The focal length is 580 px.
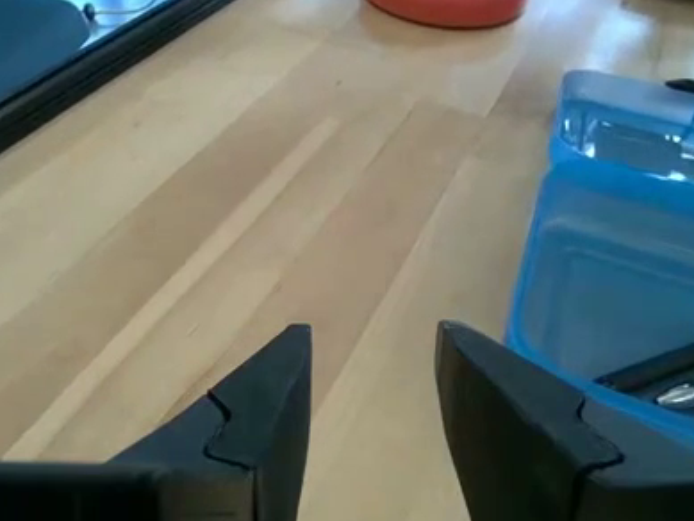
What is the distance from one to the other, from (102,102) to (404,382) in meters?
0.267

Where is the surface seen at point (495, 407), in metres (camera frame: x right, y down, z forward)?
(0.020, 0.020, 0.080)

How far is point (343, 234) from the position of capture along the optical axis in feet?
0.996

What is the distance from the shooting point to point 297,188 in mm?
325

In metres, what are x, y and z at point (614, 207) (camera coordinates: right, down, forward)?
(0.144, -0.029, 0.322)

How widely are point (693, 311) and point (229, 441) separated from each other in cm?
28.8

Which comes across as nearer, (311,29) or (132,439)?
(132,439)

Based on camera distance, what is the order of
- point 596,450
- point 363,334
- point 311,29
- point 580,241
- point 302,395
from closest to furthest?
point 596,450
point 302,395
point 363,334
point 580,241
point 311,29

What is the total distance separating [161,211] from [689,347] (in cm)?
26.0

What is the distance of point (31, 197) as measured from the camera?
29.8cm

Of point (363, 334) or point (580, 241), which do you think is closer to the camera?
point (363, 334)

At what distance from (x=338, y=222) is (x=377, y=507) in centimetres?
14.9

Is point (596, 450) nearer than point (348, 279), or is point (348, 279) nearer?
point (596, 450)

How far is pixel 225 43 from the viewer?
432 mm

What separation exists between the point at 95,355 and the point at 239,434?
0.200 metres

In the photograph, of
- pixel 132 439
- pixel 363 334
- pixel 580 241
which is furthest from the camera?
pixel 580 241

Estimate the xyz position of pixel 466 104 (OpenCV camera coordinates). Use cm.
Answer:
(8.1, -10.8, 40.3)

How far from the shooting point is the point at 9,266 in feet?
0.869

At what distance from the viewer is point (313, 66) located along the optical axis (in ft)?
1.379

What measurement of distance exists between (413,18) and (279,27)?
0.113 m

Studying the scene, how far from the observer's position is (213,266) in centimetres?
27.9

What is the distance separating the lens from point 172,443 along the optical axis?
61 millimetres

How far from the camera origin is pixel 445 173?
1.138 ft
